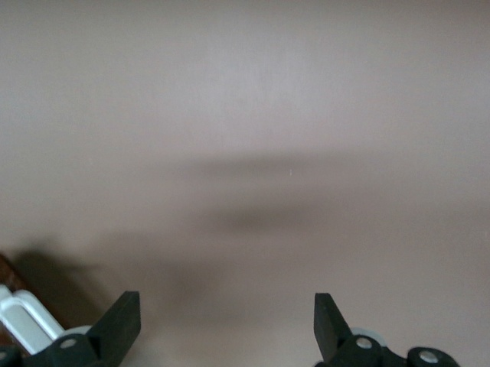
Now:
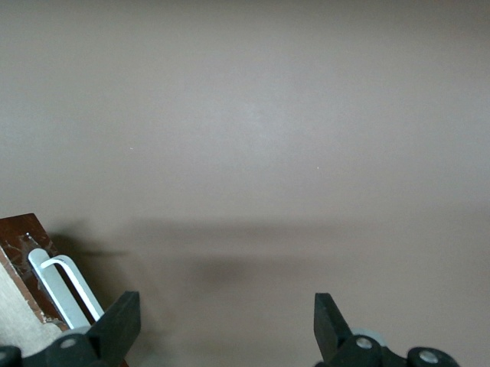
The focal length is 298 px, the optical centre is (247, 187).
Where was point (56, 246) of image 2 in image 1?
[29, 263]
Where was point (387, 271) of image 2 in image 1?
[367, 271]
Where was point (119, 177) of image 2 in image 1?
[82, 191]
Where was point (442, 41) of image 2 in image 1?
[431, 18]
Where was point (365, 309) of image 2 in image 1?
[345, 306]
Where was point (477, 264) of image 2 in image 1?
[459, 260]
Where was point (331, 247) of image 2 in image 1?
[309, 250]
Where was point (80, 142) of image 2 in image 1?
[33, 158]
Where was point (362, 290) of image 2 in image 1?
[342, 290]
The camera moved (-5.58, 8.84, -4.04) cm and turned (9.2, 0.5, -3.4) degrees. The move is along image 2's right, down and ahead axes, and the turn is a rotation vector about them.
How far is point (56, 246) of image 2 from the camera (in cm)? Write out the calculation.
Same point in image 1: (29, 263)
Lens distortion: small
Corrected for the turn = (29, 263) rotated by (-9.2, -0.5, 3.4) degrees = (7, 303)
Disparity in y = 303 - 246 = 57 px
Pixels from centre = 303 - 187 = 116 px
Depth = (focal length * move down - pixels from centre * move ahead) / disparity = (298 * 8.84 - 116 * (-4.04)) / 57 = (2634.32 - (-468.64)) / 57 = 3102.96 / 57 = 54.4 cm
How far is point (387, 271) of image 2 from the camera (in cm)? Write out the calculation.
Same point in image 1: (367, 271)
Lens distortion: small
Corrected for the turn = (367, 271) rotated by (-9.2, -0.5, 3.4) degrees = (365, 333)
Disparity in y = 333 - 271 = 62 px
Pixels from centre = 333 - 187 = 146 px
Depth = (focal length * move down - pixels from centre * move ahead) / disparity = (298 * 8.84 - 146 * (-4.04)) / 62 = (2634.32 - (-589.84)) / 62 = 3224.16 / 62 = 52.0 cm
